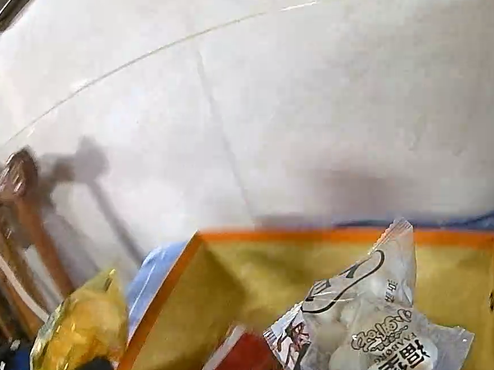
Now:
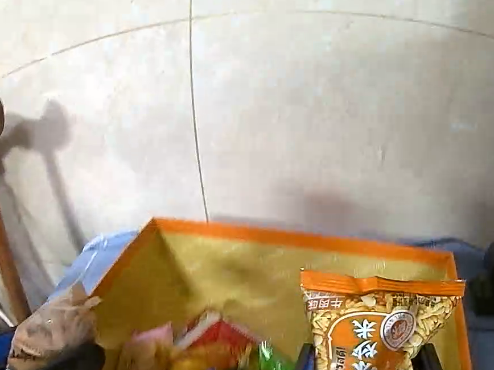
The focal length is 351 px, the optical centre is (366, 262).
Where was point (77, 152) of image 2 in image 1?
[118, 176]
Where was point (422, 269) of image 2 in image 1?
[467, 252]
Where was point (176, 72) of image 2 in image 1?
[193, 87]
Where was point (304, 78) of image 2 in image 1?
[320, 70]
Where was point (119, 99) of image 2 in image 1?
[146, 122]
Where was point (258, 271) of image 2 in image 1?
[305, 269]
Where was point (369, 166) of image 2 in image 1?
[404, 149]
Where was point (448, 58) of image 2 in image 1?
[465, 24]
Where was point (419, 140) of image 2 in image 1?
[451, 115]
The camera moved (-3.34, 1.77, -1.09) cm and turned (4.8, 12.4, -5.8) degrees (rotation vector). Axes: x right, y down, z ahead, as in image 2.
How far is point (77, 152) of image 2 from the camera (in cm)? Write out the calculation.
Match in image 1: (118, 176)
Lens distortion: too large to triangulate
Depth by eye: about 36.7 cm
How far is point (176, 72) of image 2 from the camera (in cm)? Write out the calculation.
Match in image 1: (193, 87)
Lens distortion: too large to triangulate
Depth by eye: about 32.2 cm
